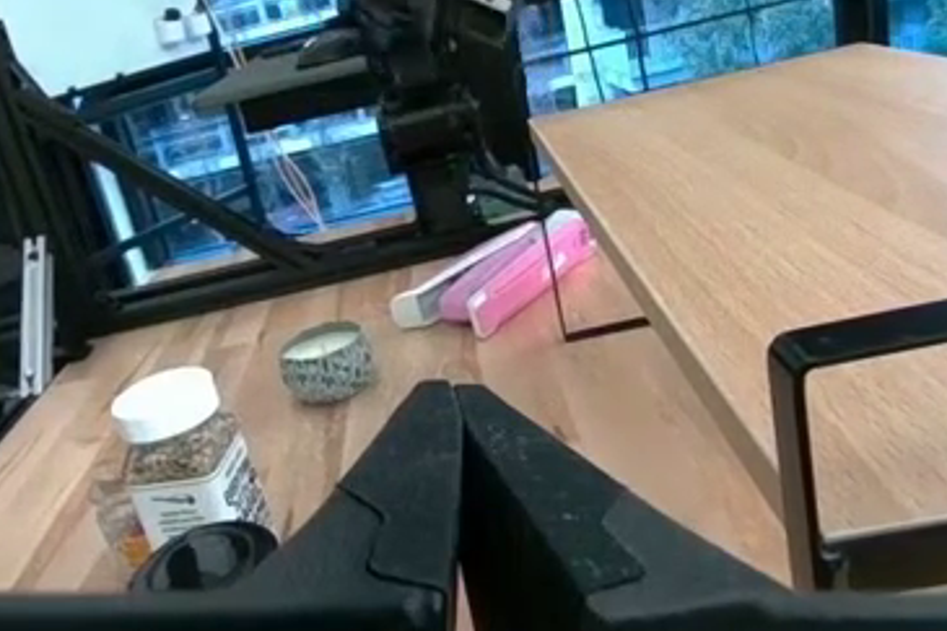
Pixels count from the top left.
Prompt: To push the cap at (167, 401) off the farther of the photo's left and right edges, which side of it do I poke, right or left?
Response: Left

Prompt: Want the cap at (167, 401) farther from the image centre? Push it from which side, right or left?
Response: Right

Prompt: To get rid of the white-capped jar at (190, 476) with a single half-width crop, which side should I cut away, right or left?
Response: Left

